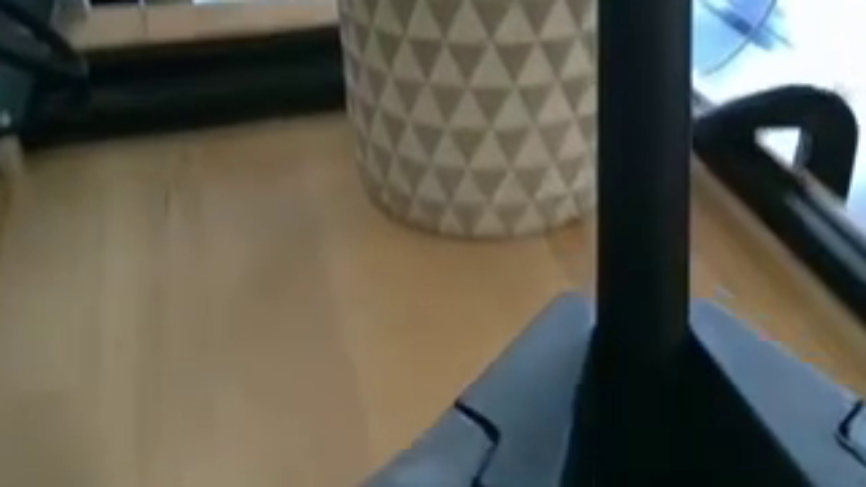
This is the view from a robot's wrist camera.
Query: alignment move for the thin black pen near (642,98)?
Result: Left 0.002 meters, then up 0.032 meters.
